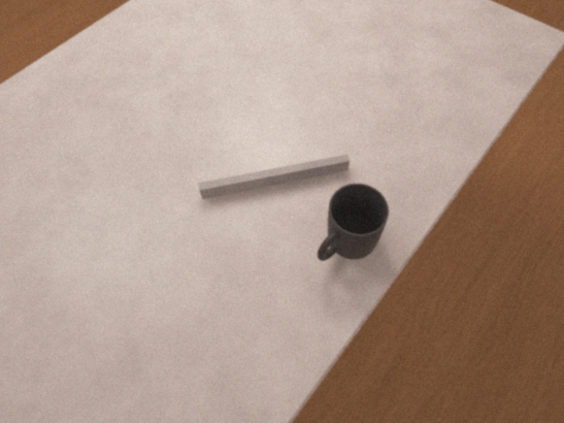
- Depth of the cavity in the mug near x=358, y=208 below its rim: 7.3 cm
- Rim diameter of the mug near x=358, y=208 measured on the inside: 6.6 cm
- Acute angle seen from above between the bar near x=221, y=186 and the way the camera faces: 82 deg
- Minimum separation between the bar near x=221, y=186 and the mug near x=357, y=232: 6.6 cm
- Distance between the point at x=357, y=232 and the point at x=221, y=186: 19.2 cm
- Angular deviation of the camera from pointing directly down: 28 deg
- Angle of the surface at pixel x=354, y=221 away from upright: 89 deg
